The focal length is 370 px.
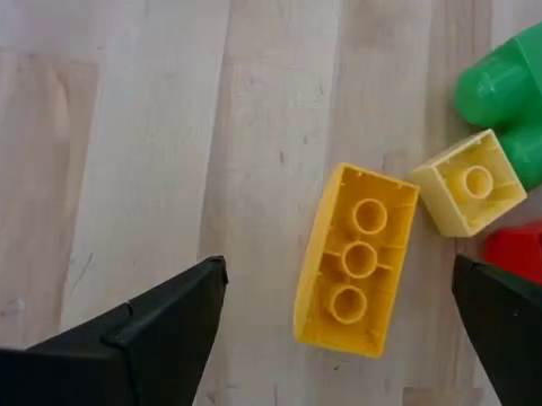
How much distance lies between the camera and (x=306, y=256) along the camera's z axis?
139mm

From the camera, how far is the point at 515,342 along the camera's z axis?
73 millimetres

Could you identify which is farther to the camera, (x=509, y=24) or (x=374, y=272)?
(x=509, y=24)

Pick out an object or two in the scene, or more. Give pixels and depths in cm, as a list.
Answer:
- small yellow brick [471, 182]: 12.8 cm
- long yellow brick [356, 259]: 11.7 cm
- green brick [540, 96]: 12.6 cm

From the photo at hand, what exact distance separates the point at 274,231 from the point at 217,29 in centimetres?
8.0

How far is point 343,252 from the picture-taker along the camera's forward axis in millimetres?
115

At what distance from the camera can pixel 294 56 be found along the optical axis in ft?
0.472

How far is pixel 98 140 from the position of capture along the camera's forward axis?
0.135 meters

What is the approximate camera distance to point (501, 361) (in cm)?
7.8

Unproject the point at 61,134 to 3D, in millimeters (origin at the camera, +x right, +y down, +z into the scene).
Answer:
(-72, -24, 134)

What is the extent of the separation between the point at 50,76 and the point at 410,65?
136 mm

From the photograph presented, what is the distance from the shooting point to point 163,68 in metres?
0.138

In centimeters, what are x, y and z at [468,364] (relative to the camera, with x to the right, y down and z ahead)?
(8.3, 6.8, 14.4)

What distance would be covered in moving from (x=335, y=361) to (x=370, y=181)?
72 mm

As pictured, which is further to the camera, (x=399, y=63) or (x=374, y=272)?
(x=399, y=63)

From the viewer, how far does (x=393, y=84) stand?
0.148 meters
